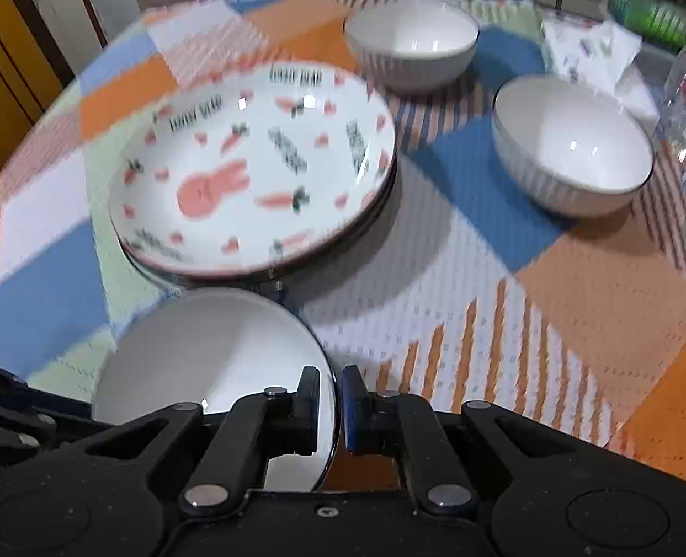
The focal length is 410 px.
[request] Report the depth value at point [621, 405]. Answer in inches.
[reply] I'd estimate 7.7 inches.
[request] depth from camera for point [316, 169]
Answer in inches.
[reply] Estimated at 10.7 inches.
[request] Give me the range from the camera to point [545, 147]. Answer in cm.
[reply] I'd estimate 27.7 centimetres.
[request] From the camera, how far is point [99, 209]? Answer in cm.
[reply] It's 31.1 centimetres away.
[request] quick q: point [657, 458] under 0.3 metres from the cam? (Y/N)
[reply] Y
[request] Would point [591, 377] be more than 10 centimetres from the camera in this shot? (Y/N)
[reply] Y
